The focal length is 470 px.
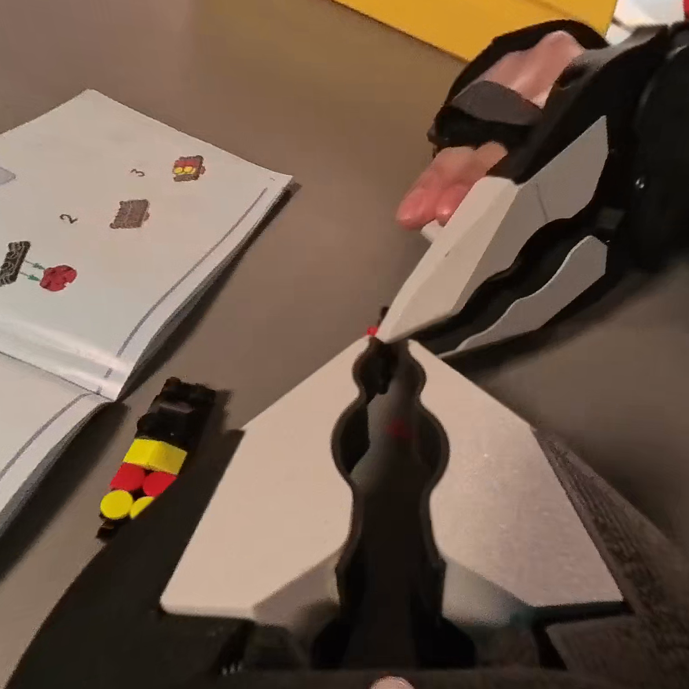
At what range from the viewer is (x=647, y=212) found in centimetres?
17.8

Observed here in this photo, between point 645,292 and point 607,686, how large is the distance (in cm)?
25.6

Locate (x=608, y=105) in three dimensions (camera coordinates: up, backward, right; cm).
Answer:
(7.6, -15.0, 8.6)

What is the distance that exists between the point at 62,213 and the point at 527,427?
188 millimetres

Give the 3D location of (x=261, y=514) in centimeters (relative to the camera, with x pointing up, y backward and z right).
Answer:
(-2.9, -7.7, -1.3)

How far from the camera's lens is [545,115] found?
14.6 cm

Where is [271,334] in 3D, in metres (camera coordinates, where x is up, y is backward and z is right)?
(0.002, -0.191, -0.027)

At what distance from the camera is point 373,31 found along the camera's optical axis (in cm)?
35.0

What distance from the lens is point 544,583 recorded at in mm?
61

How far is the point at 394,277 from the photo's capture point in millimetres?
221

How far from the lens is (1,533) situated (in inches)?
5.22

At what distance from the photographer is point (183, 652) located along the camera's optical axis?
0.189 feet

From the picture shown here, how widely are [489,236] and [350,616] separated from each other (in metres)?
0.125

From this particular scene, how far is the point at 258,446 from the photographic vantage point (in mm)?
93

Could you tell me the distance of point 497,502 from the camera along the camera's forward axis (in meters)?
0.075
